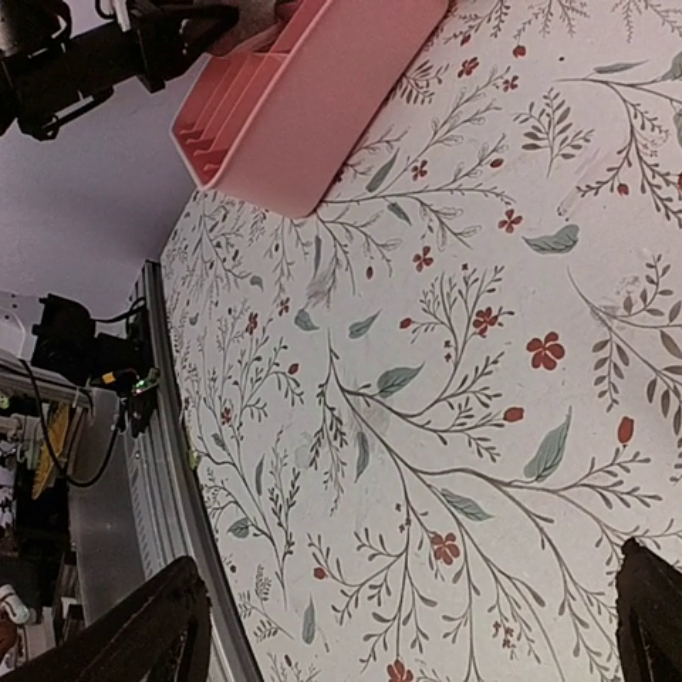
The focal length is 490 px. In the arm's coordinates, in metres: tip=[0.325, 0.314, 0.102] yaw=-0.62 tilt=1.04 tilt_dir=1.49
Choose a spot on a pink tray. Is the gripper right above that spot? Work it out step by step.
Pink tray: pixel (269, 124)
Spot straight below the gripper: (583, 550)
Gap right in the image ≈ -0.135 m
Gap up in the image ≈ 0.255 m
Image right, in the arm's axes = (cos(yaw), sin(yaw)) = (cos(-0.62), sin(-0.62)) = (0.814, -0.581)
Image up, in the arm's axes = (-sin(yaw), cos(yaw)) = (0.581, 0.814)
Move = gap right × image right + gap up × image up = -0.135 × (0.814, -0.581) + 0.255 × (0.581, 0.814) = (0.038, 0.286) m
Goal = tip + move = (0.325, 0.314) + (0.038, 0.286) = (0.363, 0.600) m
Distance to move = √(0.038² + 0.286²) = 0.289 m
Lined up (within 0.02 m)? 0.289 ≥ 0.02, so no
